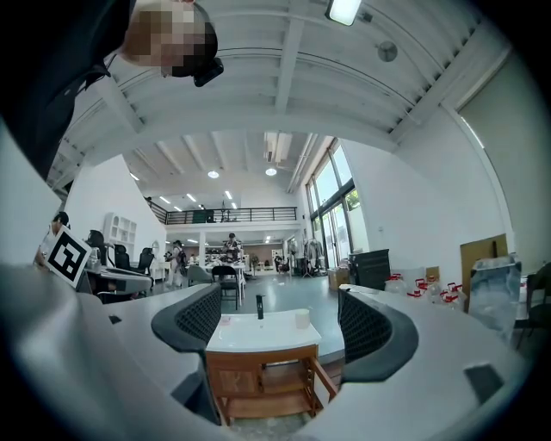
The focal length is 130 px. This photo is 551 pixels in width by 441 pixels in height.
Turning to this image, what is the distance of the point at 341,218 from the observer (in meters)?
3.798

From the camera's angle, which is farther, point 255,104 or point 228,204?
point 228,204

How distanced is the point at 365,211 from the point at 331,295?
1.888 meters

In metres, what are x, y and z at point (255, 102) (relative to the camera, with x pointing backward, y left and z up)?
(-1.200, 0.245, 1.412)

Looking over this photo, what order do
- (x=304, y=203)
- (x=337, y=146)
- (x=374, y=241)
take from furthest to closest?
(x=304, y=203), (x=337, y=146), (x=374, y=241)

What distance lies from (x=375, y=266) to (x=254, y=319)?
5.396 feet

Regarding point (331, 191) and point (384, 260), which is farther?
point (331, 191)

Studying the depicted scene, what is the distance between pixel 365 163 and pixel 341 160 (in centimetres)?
147.9

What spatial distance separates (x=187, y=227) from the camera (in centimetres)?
573.0

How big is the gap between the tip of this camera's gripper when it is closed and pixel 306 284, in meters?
3.998

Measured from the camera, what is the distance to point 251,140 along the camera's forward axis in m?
4.794

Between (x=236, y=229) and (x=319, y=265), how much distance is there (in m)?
4.127

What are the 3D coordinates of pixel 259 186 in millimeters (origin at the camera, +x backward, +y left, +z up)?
(-6940, 906, 1944)

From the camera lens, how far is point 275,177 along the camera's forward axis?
283.29 inches

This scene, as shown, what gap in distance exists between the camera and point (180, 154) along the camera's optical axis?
4907mm

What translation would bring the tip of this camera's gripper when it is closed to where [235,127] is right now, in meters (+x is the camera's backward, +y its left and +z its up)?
(-1.120, 0.446, 1.112)

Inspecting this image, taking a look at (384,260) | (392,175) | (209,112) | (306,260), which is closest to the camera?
(209,112)

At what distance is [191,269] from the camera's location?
6.286 feet

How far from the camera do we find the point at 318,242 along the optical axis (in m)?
4.791

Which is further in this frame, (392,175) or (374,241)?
(374,241)

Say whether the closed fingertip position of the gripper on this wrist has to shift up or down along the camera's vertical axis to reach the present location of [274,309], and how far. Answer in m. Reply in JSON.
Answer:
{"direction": "down", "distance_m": 1.427}

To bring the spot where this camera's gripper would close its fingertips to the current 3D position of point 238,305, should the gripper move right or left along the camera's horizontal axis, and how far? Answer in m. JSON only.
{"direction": "left", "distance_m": 0.680}

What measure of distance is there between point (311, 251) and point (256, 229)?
9.496 feet

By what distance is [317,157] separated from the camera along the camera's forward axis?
4.604 m

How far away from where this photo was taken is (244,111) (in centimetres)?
115.2

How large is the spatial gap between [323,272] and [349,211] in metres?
2.480

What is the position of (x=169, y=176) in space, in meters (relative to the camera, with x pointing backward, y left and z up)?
(-5.974, 6.111, 2.622)
